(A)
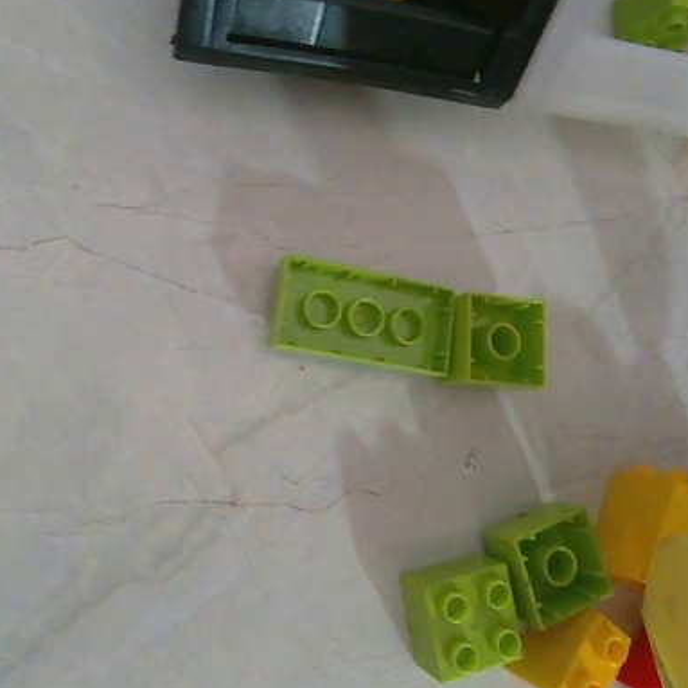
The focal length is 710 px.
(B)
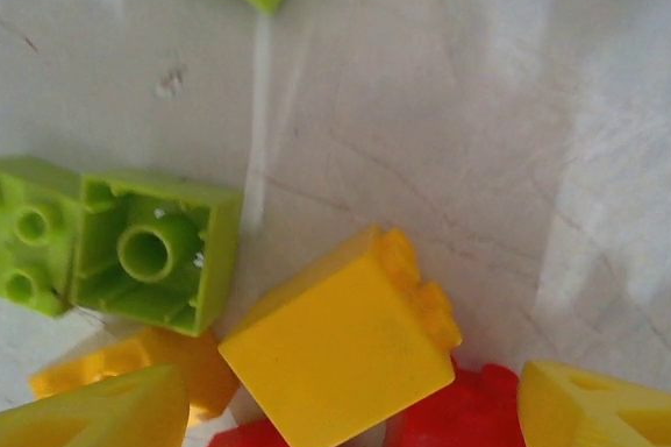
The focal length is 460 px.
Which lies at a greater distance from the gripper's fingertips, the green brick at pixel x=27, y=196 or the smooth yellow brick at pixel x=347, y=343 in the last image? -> The green brick
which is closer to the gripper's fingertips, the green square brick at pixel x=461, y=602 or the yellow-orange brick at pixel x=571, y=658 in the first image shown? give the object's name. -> The green square brick
